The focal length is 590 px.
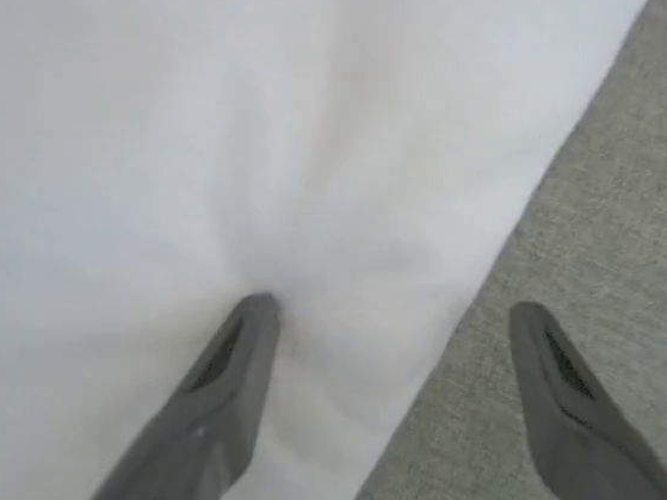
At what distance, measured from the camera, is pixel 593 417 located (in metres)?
0.077

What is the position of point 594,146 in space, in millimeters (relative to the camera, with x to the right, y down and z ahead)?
(52, -20, 114)

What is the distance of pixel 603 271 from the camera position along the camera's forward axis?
0.112 metres

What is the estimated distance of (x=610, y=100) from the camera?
114 millimetres

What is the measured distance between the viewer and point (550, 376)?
85mm

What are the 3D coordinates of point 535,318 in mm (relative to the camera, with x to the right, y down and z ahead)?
(34, 12, 97)

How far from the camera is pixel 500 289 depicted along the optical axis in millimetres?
113

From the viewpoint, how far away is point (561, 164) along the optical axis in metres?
0.114

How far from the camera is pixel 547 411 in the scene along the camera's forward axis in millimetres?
83

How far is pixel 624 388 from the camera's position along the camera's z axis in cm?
10.9

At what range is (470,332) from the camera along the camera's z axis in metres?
0.112
